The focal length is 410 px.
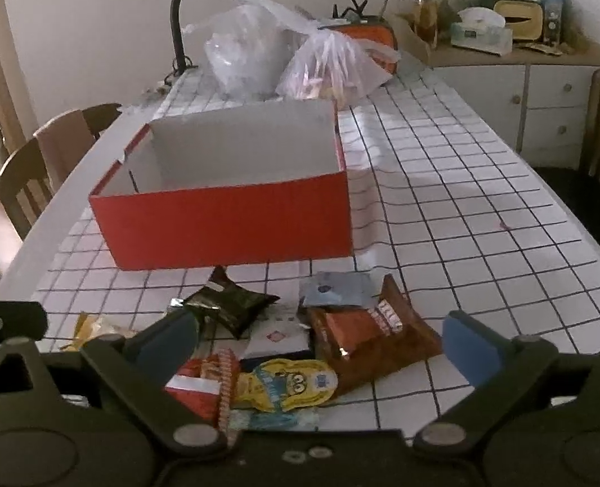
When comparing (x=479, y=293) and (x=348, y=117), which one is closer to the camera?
(x=479, y=293)

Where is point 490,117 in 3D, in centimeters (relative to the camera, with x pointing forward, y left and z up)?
(103.1, -52.1, 34.1)

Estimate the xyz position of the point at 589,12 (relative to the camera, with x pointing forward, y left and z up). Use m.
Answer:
(0.933, -0.905, 0.713)

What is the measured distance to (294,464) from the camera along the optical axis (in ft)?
0.17

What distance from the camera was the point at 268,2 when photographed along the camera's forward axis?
2.253ft

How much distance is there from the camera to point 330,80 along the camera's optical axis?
768 mm

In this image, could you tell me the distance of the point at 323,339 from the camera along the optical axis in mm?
350

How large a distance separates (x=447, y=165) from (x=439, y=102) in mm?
259

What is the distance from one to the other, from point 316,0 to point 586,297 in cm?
111.8

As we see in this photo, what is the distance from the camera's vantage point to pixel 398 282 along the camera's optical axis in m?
0.42

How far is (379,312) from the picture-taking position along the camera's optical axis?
32.3 centimetres

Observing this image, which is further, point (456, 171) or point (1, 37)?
point (1, 37)

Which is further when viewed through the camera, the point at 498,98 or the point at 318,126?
the point at 498,98

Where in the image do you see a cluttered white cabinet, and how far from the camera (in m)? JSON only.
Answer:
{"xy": [516, 81], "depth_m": 0.967}

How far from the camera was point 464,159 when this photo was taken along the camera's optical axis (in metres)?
0.59

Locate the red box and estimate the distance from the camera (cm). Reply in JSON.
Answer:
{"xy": [229, 221], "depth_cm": 42.5}

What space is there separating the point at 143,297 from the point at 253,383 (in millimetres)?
183

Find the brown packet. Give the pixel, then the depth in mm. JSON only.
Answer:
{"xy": [376, 334], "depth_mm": 316}

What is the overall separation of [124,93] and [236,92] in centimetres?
56.9

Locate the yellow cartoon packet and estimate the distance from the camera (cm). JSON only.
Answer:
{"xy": [286, 383], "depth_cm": 33.0}

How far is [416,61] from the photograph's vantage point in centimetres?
97.5
